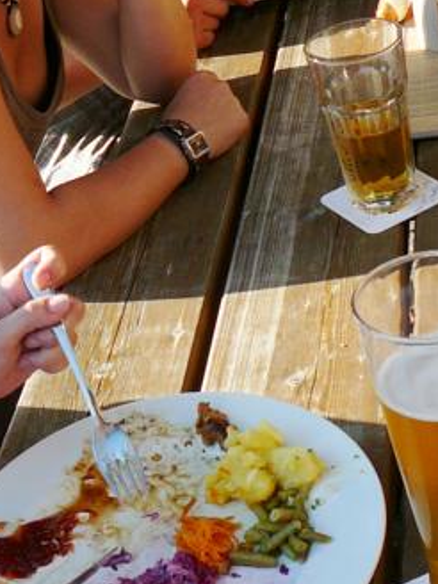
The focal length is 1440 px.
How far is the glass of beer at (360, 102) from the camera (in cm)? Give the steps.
Edges: (352, 20), (380, 209)
Real span ≈ 17.0 cm
Span in pixels = sqrt((380 - 352)^2 + (209 - 20)^2) = 191 px
Distance = focal length * real span / span in pixels = 1440 * 17.0 / 191 = 128.2 cm
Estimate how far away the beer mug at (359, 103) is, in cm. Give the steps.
Edges: (349, 21), (387, 210)
Real span ≈ 17.2 cm
Span in pixels = sqrt((387 - 349)^2 + (210 - 21)^2) = 193 px
Distance = focal length * real span / span in pixels = 1440 * 17.2 / 193 = 128.3 cm
